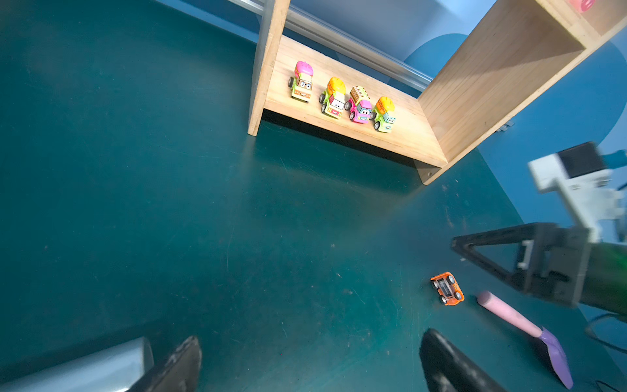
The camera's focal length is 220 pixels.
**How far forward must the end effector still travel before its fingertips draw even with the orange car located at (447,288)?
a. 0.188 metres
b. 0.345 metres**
a. 0.188 metres

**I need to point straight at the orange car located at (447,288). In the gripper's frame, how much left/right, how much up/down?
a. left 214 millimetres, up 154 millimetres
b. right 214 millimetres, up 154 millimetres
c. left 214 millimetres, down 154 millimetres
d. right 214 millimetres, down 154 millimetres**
d. right 214 millimetres, down 154 millimetres

